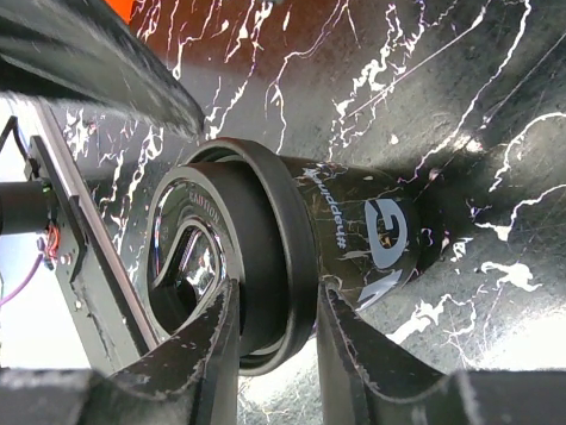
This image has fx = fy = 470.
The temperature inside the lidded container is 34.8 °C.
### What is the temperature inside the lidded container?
The temperature inside the lidded container is 34.8 °C.

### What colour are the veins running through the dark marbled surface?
White

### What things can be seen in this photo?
A dark tumbler with a black lid lies on a black and white marbled surface, with black gripper fingers in front and some dark equipment with wires at the left.

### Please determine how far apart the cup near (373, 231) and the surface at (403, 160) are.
~6.2cm.

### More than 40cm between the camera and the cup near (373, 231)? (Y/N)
N.

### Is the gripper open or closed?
Mostly closed, with a narrow gap

